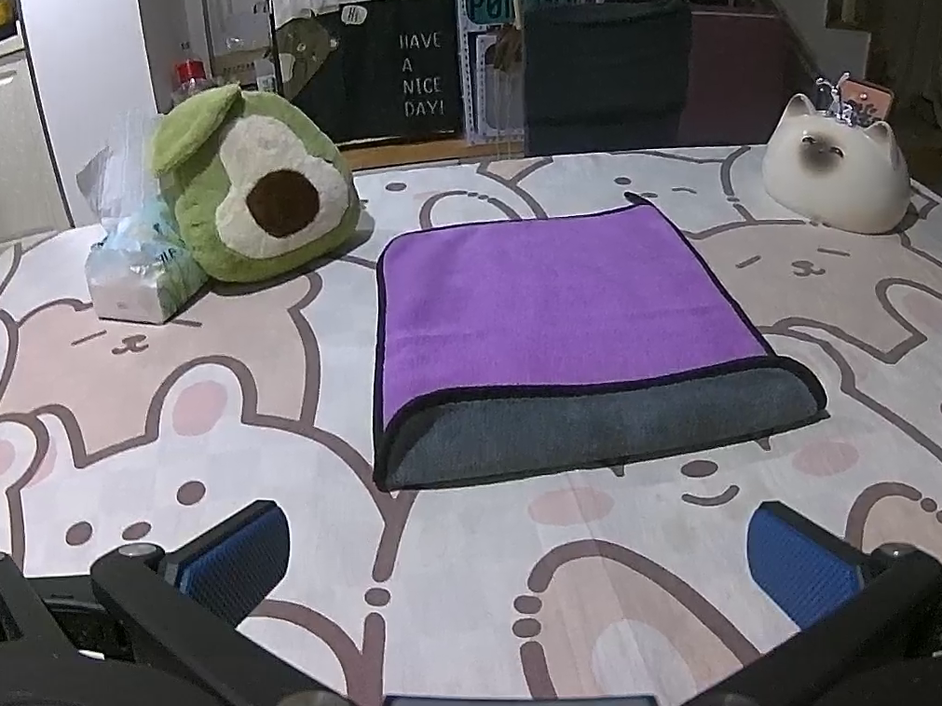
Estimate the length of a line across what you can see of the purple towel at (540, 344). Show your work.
Physical size ≈ 29.7 cm
Opposite edges: (374, 370), (745, 314)
Size in pixels = √((745 − 374)² + (370 − 314)²) = 375 px
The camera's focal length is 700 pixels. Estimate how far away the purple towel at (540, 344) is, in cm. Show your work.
Depth = focal length × physical size ÷ size in pixels = 700 × 29.7 ÷ 375 = 55.4 cm
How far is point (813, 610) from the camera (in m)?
0.11
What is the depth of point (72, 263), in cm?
66.2
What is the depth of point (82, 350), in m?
0.53
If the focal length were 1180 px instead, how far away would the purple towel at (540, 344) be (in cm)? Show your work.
Depth = focal length × physical size ÷ size in pixels = 1180 × 29.7 ÷ 375 = 93.5 cm
